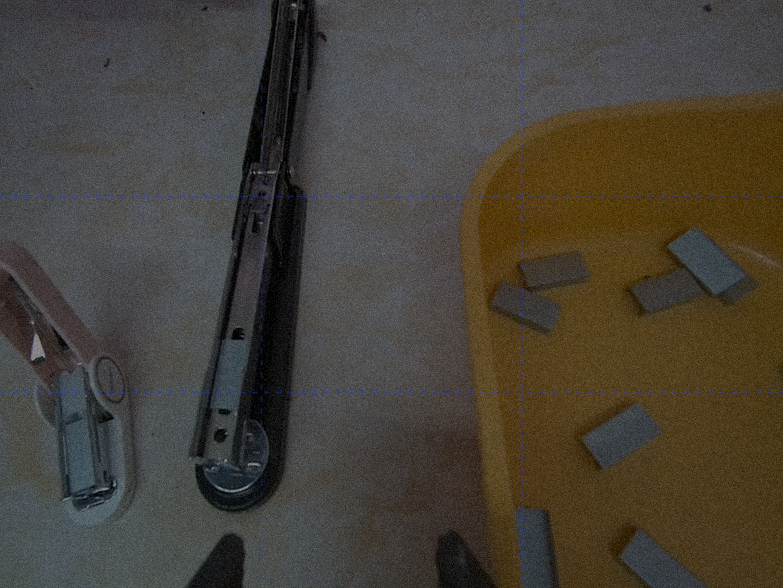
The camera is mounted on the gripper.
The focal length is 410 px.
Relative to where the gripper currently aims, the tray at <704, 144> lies 13.4 cm to the right and 7.4 cm up.
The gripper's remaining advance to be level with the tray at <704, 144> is 9.5 cm.
